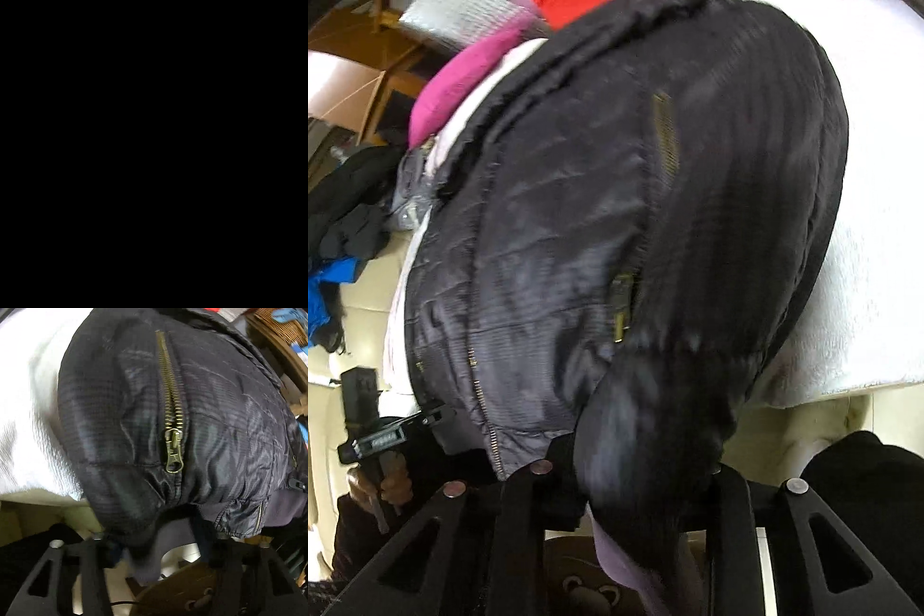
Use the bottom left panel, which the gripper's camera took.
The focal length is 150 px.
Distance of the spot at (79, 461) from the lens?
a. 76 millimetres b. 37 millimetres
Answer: a
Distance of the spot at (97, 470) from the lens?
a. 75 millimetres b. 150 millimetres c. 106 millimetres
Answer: a
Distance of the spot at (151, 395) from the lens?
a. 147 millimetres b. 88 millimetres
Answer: b
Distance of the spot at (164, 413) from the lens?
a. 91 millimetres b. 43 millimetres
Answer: a
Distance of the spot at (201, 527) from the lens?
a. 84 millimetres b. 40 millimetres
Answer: a
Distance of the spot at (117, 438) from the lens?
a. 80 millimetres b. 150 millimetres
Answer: a
